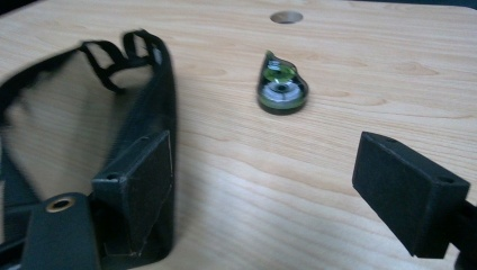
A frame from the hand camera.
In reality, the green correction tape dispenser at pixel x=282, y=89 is 4.7cm wide.
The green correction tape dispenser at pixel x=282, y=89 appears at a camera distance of 22.7cm.
